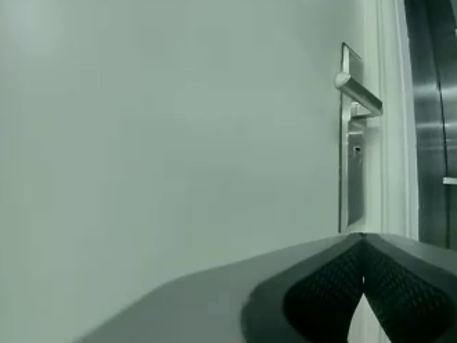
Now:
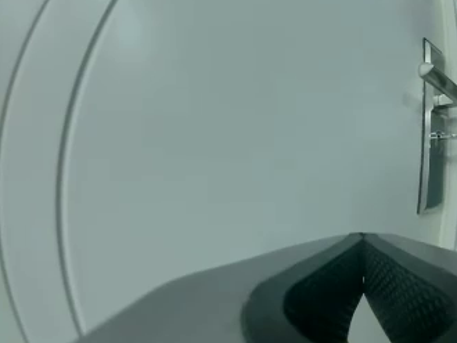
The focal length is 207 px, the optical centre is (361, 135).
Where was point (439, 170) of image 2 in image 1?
[359, 183]
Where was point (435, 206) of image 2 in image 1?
[358, 219]
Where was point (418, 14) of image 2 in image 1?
[338, 16]
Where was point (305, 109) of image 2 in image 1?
[194, 131]
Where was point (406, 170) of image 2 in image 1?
[323, 188]
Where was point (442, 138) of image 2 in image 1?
[361, 149]
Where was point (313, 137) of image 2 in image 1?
[207, 165]
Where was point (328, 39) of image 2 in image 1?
[228, 39]
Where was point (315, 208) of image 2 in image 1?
[219, 250]
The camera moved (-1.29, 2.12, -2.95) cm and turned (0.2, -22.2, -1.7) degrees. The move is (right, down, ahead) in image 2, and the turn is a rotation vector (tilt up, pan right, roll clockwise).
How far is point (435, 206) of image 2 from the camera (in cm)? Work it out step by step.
Same point in image 1: (358, 219)
Lens distortion: too large to triangulate
Depth by eye ≈ 35.9 cm
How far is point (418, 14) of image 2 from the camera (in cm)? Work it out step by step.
Same point in image 1: (338, 16)
Lens distortion: too large to triangulate
Depth by eye ≈ 37.8 cm
